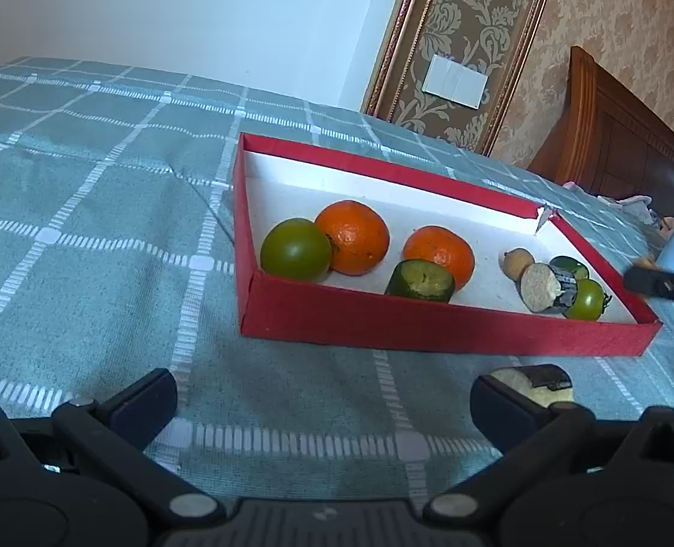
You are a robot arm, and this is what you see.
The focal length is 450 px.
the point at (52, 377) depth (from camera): 13 centimeters
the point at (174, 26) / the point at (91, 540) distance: 87 centimeters
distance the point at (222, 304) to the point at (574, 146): 119 centimeters
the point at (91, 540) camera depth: 5 centimeters
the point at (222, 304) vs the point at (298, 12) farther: The point at (298, 12)
